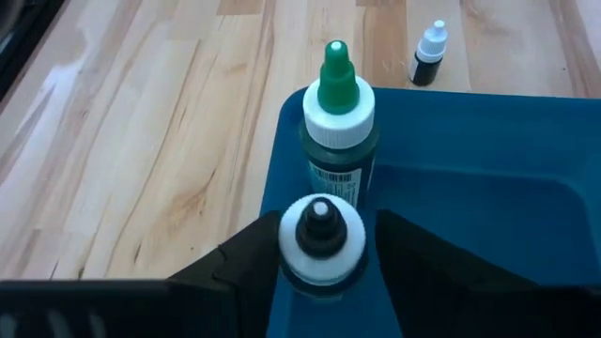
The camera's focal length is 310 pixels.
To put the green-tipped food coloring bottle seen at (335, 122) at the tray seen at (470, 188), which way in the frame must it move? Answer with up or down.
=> down
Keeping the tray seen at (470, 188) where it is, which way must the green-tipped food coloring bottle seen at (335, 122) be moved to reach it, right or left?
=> right
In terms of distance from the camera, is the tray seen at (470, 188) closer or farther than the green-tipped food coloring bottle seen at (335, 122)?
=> farther
